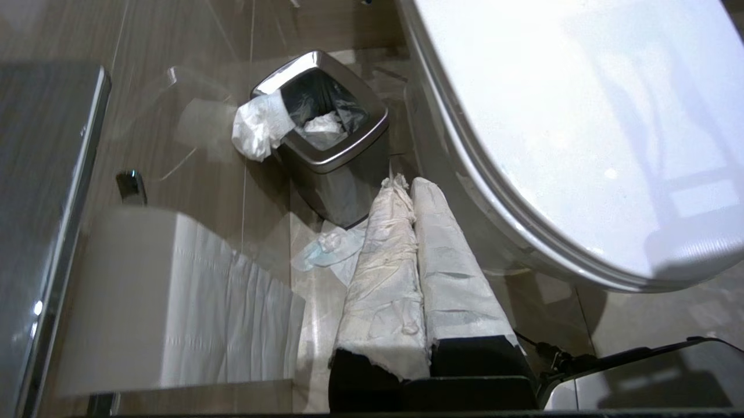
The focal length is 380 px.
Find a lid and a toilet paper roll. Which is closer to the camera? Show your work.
Lid: at (321, 87), depth ≈ 77.6 cm
Toilet paper roll: at (187, 318), depth ≈ 22.8 cm
Compare the depths: 22.8 < 77.6
Closer: toilet paper roll
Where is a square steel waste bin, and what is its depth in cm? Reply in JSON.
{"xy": [337, 167], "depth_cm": 63.9}
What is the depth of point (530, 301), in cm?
76.5
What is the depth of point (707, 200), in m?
0.38
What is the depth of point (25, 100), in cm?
15.4
